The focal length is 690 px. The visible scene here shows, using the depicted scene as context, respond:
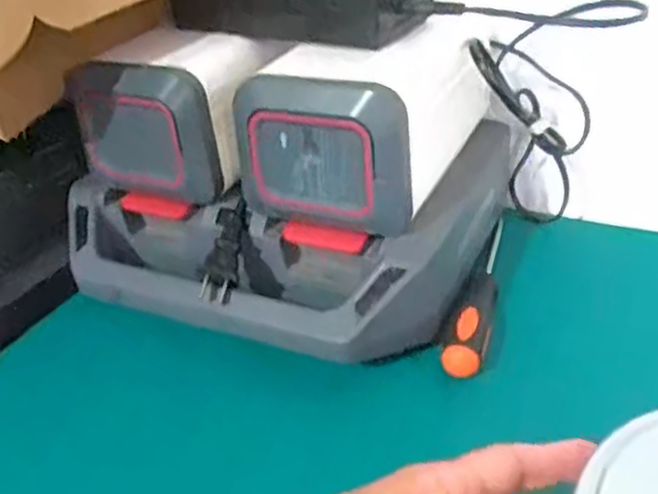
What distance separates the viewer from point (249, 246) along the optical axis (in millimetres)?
457

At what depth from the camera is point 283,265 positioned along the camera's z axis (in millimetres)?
461

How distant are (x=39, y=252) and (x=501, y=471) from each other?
0.461 metres

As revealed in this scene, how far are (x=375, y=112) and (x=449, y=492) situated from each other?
21.0 centimetres

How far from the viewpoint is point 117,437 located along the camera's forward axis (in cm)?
48.8

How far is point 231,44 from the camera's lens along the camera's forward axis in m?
0.461

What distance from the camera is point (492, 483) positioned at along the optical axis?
0.258m

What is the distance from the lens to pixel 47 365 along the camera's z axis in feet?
1.552

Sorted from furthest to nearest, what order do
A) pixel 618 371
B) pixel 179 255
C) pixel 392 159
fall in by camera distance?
pixel 179 255 > pixel 618 371 > pixel 392 159

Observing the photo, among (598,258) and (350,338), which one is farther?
(598,258)

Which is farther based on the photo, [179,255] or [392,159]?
[179,255]

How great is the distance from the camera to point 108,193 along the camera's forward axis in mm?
498

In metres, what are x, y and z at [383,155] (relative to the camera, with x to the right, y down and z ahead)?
(0.030, -0.051, 0.383)

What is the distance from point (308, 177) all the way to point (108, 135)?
15.3cm

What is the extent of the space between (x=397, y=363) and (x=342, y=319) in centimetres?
4.7

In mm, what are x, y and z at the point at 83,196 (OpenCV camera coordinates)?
(-180, -37, 504)

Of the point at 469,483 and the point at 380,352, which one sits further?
the point at 380,352

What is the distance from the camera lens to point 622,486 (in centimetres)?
22.4

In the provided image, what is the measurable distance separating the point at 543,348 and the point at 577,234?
14.5 cm

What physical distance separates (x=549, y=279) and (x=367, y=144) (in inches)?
7.68

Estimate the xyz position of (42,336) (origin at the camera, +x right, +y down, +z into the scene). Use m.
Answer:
(-0.198, 0.061, 0.472)

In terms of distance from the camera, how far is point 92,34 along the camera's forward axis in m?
0.416

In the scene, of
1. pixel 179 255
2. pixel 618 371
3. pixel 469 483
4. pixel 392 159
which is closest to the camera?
pixel 469 483
